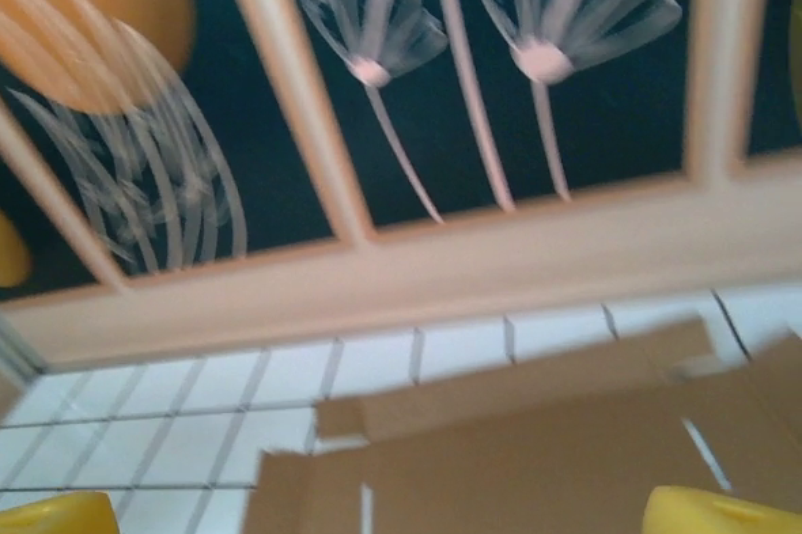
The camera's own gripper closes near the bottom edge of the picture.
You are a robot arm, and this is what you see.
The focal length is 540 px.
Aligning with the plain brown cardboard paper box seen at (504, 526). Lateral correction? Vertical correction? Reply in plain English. It needs 10.4cm right and 25.5cm down.
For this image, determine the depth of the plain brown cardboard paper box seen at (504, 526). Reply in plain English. 41.4cm from the camera.
